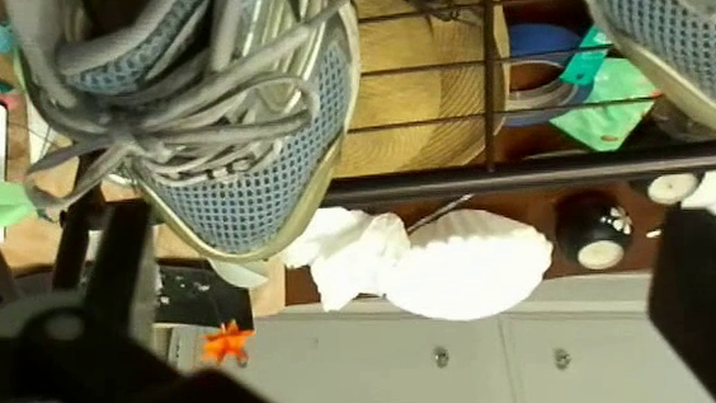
Which of the point at [13, 285] and the point at [433, 396] is at the greater distance from the camera?
=> point at [433, 396]
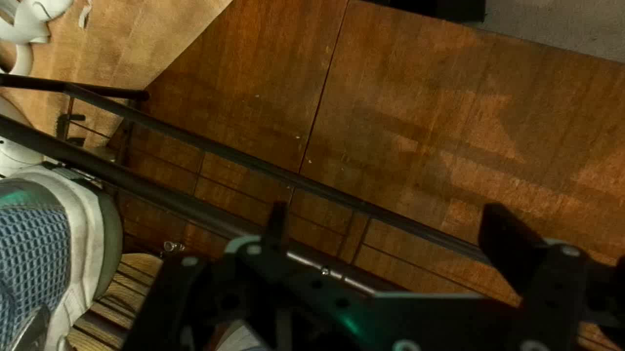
Which of the point at [563, 32] and the point at [243, 317] is at the greater distance from the camera?
=> point at [563, 32]
